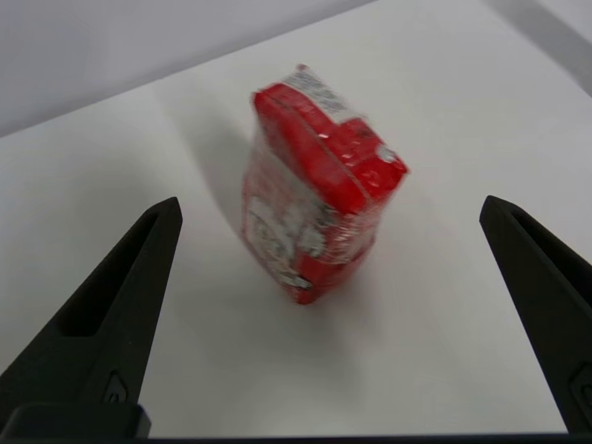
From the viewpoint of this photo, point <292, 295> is 17.5 centimeters away.
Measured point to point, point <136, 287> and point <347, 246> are 6.8 centimeters apart.
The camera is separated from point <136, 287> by 8.7 centimeters.
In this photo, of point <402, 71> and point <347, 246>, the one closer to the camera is point <347, 246>.
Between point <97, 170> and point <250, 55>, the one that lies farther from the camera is point <250, 55>.
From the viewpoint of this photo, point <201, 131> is 22.6 centimeters away.
